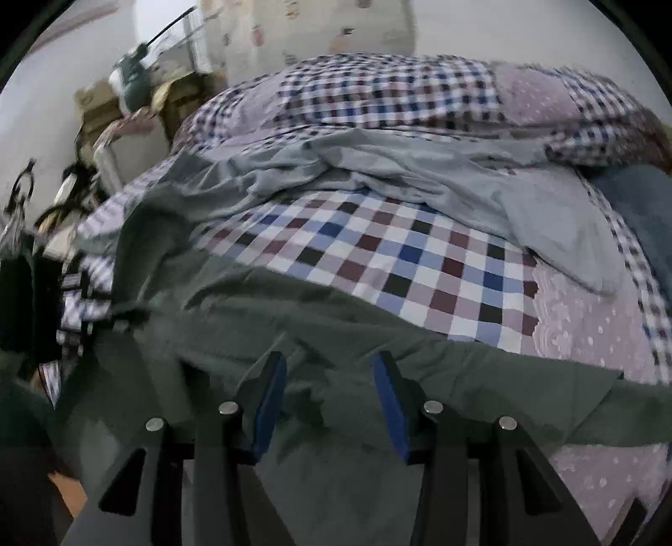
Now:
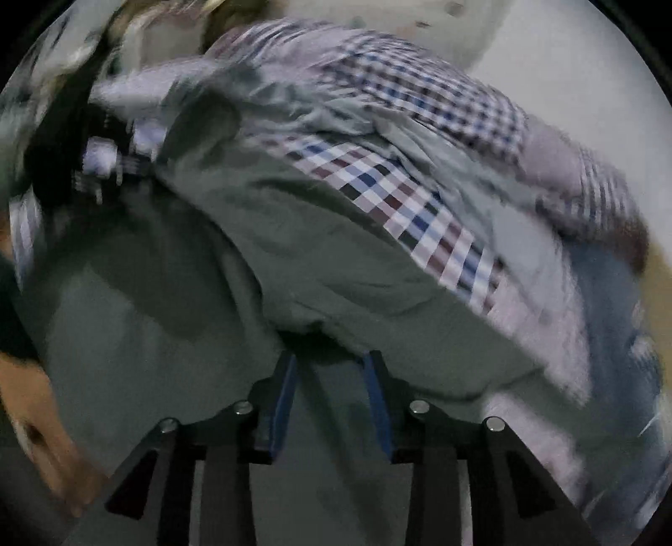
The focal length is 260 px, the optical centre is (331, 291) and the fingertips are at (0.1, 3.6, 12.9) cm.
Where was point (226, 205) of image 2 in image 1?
[172, 335]
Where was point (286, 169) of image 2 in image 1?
[225, 267]
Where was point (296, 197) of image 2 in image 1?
[234, 299]
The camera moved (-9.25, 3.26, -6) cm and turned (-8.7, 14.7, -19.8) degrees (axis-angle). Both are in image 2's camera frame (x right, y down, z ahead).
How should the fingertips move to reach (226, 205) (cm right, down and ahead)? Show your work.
In image 1: (172, 335)
Lens distortion: too large to triangulate
Depth by eye ≈ 21.1 cm
Right of the camera ≈ -9.5 cm
Down from the camera ≈ -7.8 cm
Offset = (right, down, depth) - fingertips = (-9.5, -7.8, 21.1) - (0.1, 3.6, 12.9) = (-9.6, -11.4, 8.2) cm
Between the fingers? no
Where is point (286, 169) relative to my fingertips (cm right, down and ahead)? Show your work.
In image 1: (225, 267)
Lens distortion: small
With the camera's turn undone = (225, 267) rotated by (8.7, -14.7, 19.8) degrees = (157, 165)
Disparity in x = 157 - 286 = -129 px
Pixels from centre = 157 - 331 = -174 px
Depth = (focal length · move right - pixels from centre · move ahead) / disparity = (260 · (-9.25) - (-174) · (-6)) / (-129) = (-2405 - 1044) / (-129) = -3449 / (-129) = 26.7 cm
Right of the camera ≈ -5.1 cm
Down from the camera ≈ -13.8 cm
Offset = (right, down, depth) - fingertips = (-5.1, -13.8, 26.7) - (0.1, 3.6, 12.9) = (-5.2, -17.4, 13.8) cm
Between the fingers? no
